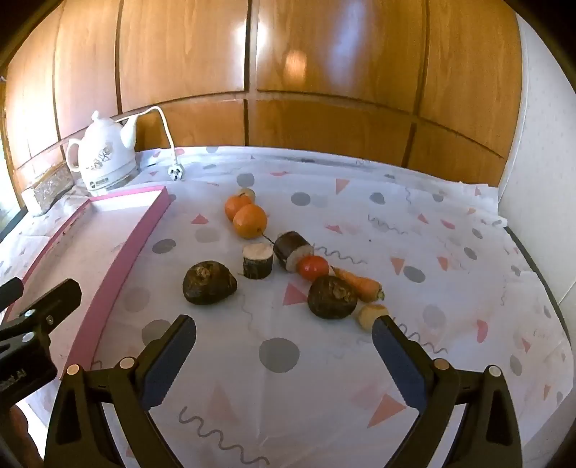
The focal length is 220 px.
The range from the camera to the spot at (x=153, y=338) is 6.1 inches.
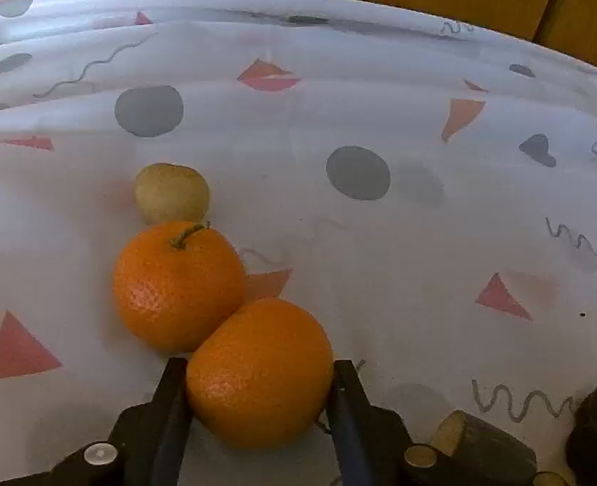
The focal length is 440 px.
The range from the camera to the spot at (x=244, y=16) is 11.3 inches.
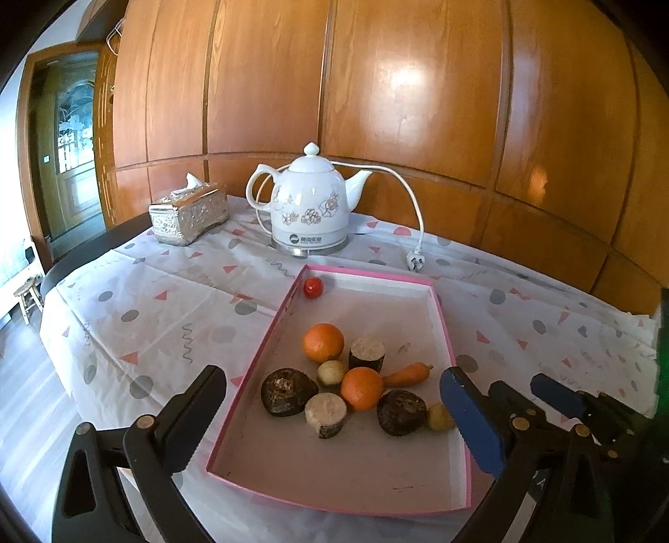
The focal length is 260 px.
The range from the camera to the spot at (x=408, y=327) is 12.2 inches.
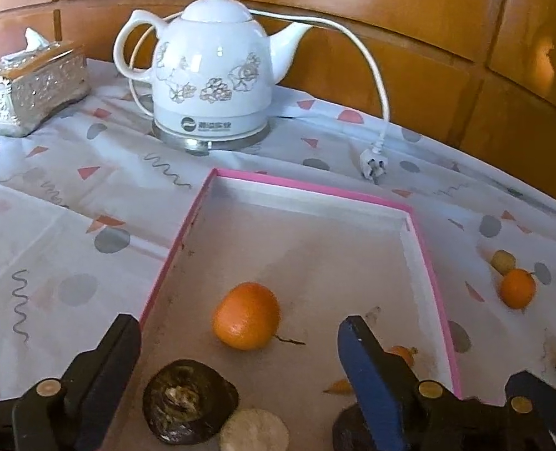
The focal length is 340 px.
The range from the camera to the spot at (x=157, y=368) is 6.9 inches.
